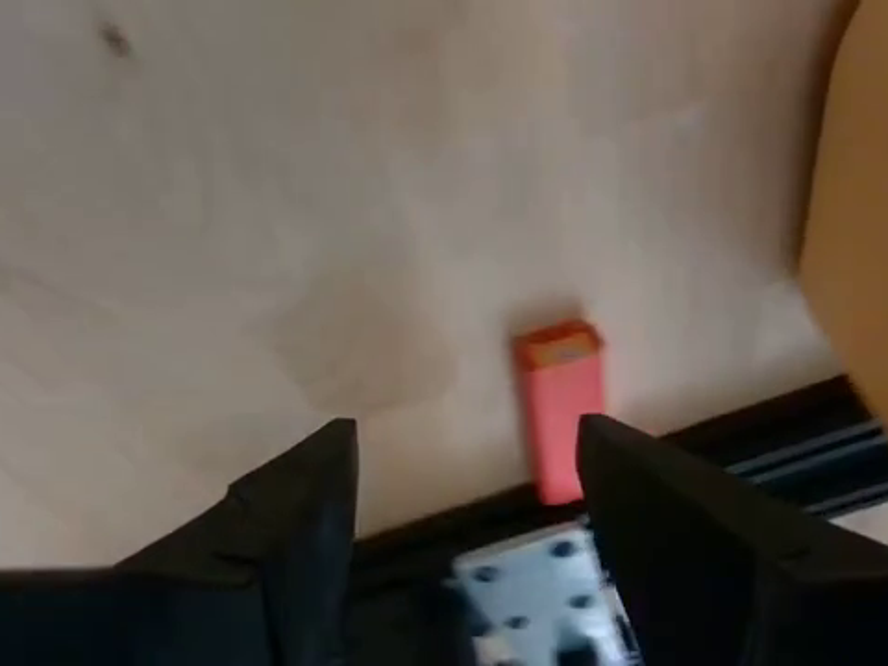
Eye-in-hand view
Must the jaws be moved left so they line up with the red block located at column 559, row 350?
no

